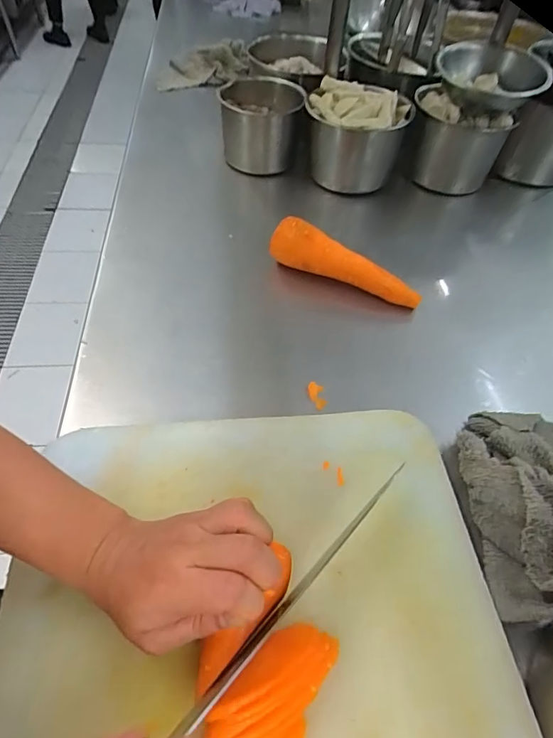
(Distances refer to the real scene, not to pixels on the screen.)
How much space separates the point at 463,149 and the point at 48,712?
799mm

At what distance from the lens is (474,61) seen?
25.93 inches

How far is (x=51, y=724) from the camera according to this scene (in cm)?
27.4

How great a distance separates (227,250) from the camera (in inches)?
24.50

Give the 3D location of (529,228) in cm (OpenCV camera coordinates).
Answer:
(38.4, -21.3, 68.4)

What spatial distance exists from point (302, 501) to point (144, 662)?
15.4cm

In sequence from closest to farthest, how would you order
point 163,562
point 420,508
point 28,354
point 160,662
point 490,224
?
point 163,562 < point 160,662 < point 420,508 < point 490,224 < point 28,354

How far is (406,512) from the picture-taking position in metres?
0.36

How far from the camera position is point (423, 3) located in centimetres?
71.0

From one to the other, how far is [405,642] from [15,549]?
10.65 inches

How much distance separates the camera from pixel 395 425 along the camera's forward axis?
16.14 inches

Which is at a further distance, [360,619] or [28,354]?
[28,354]

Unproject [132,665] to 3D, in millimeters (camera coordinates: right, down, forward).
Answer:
(-95, 196, 298)

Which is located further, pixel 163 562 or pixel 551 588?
pixel 551 588

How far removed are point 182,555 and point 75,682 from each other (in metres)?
0.12

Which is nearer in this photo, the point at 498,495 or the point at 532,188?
the point at 498,495

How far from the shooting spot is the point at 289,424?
406 millimetres

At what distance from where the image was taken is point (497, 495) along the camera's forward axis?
1.187ft

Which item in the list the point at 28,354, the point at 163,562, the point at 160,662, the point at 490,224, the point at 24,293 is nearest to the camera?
the point at 163,562

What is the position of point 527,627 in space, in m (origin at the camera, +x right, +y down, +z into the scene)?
(0.193, 0.199, 0.346)

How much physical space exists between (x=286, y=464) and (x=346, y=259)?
0.897 feet

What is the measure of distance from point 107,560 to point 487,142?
730 millimetres

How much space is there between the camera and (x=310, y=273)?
57.0cm
